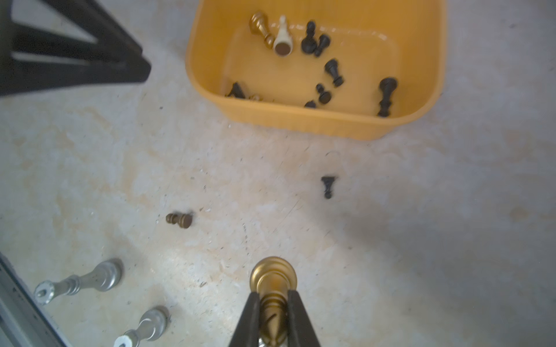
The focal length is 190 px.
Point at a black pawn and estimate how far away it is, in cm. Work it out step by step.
Pixel: (331, 68)
Edge pixels: (328, 61), (340, 85)
Apparent size = √((340 - 328)² + (85 - 61)²) = 27 px
Actual size ≈ 3.1 cm
Depth = focal length · actual size / apparent size = 190 · 3.1 / 27 = 21.8 cm
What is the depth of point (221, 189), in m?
0.24
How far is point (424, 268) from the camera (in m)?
0.21
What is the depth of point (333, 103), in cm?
24.1
